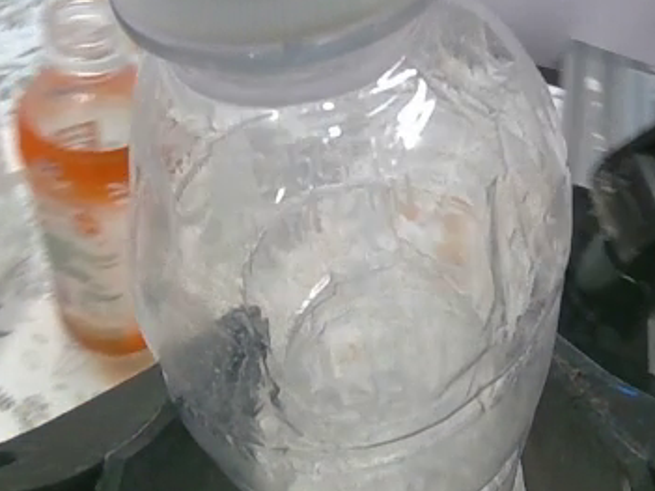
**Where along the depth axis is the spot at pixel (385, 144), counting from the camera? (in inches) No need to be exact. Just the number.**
3

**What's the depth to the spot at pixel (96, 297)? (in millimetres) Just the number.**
380

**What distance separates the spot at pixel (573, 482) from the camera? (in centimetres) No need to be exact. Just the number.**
9

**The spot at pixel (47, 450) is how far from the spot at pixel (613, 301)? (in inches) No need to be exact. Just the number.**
17

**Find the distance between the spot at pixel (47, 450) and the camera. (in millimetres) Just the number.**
81

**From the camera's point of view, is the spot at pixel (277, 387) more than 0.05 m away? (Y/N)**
Y

